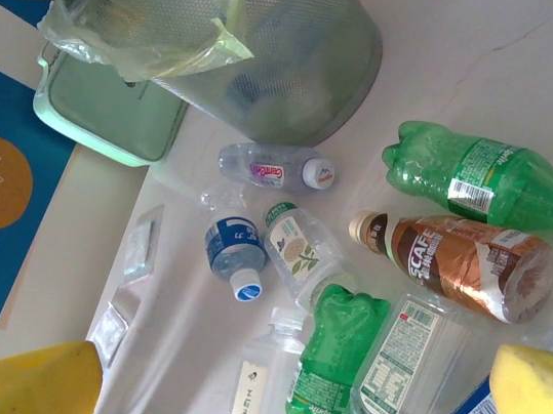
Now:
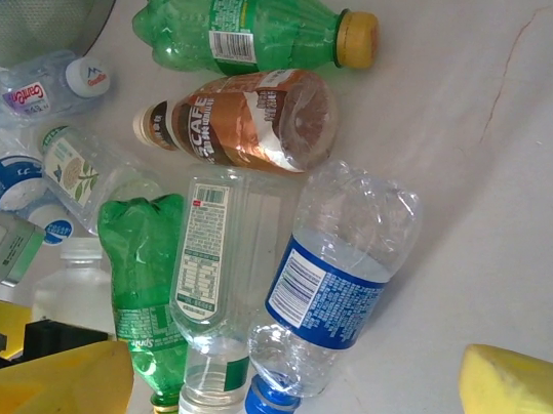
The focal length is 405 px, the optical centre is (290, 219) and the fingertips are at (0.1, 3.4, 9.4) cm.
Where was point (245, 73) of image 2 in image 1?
[474, 220]
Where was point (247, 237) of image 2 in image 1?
[441, 361]
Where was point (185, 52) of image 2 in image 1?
[420, 185]
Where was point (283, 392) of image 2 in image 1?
out of view
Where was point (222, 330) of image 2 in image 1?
out of view
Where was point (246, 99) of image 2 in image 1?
[477, 249]
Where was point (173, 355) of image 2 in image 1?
out of view
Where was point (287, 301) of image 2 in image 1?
out of view
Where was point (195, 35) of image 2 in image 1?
[437, 177]
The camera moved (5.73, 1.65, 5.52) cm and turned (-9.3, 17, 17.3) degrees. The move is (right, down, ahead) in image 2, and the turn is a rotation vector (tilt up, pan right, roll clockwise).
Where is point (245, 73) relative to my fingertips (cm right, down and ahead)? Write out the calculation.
Match in image 1: (474, 220)
Lens distortion: small
Corrected for the turn = (474, 220) rotated by (9.3, -17, -17.3) degrees = (330, 122)
Shift in x = 330 - 245 = 85 px
Pixels from centre = 330 - 290 = 40 px
Depth = (focal length * move right - pixels from centre * move ahead) / shift = (405 * 5.73 - 40 * 5.52) / 85 = (2320.65 - 220.8) / 85 = 2099.85 / 85 = 24.7 cm
Right of the camera = (x - centre x) * depth / focal length = (245 - 290) * 24.7 / 405 = -2.7 cm
Down from the camera = (y - centre y) * depth / focal length = (73 - 219) * 24.7 / 405 = -8.9 cm
Offset = (right, down, depth) - fingertips = (-2.7, -8.9, 24.7) - (0.1, 3.4, 9.4) = (-2.8, -12.3, 15.3) cm
Between the fingers? no
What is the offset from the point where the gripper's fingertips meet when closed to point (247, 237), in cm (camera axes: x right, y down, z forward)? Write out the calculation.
Match in image 1: (441, 361)
Lens distortion: small
Corrected for the turn = (441, 361) rotated by (9.3, -17, -17.3) degrees = (335, 255)
Shift in x = 335 - 247 = 88 px
Pixels from centre = 335 - 290 = 45 px
Depth = (focal length * move right - pixels from centre * move ahead) / shift = (405 * 5.73 - 45 * 5.52) / 88 = (2320.65 - 248.4) / 88 = 2072.25 / 88 = 23.5 cm
Right of the camera = (x - centre x) * depth / focal length = (247 - 290) * 23.5 / 405 = -2.5 cm
Down from the camera = (y - centre y) * depth / focal length = (237 - 219) * 23.5 / 405 = 1.0 cm
Offset = (right, down, depth) - fingertips = (-2.5, 1.0, 23.5) - (0.1, 3.4, 9.4) = (-2.6, -2.4, 14.1) cm
Between the fingers? no
